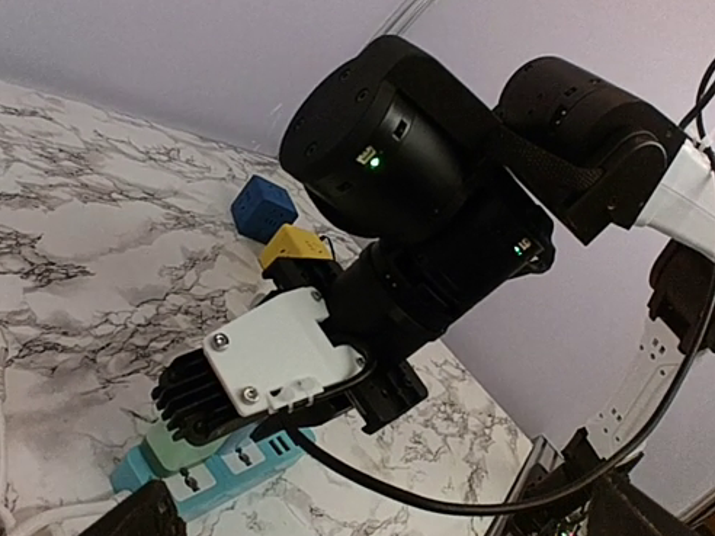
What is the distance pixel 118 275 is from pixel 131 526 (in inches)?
14.24

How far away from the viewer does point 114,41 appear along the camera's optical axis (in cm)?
56.2

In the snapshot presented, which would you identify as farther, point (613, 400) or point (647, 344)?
point (613, 400)

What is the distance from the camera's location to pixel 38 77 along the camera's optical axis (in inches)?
20.36

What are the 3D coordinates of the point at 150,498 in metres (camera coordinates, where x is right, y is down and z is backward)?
(-0.042, 0.047, -0.086)

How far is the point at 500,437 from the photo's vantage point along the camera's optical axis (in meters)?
0.661

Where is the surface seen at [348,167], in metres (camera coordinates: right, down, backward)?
(-0.003, -0.034, -0.164)

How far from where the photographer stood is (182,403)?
17.8 cm

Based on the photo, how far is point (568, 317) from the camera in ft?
2.452

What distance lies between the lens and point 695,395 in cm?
63.6

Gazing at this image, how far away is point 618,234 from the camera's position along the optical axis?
0.709 m

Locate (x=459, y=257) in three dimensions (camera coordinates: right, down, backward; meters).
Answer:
(0.046, -0.005, -0.217)

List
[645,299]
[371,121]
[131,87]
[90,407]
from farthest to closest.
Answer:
[645,299]
[131,87]
[90,407]
[371,121]

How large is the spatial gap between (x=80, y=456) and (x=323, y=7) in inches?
30.14

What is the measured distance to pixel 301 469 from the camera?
0.371m

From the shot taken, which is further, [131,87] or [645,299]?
[645,299]

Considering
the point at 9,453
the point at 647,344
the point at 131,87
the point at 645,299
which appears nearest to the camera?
the point at 9,453

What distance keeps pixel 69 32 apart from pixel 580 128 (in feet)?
2.005

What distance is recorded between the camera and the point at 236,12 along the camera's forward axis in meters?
0.661

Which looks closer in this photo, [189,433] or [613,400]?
[189,433]

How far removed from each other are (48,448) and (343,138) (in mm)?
244

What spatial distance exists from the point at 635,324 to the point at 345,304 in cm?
64.3

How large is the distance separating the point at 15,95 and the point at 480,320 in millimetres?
772
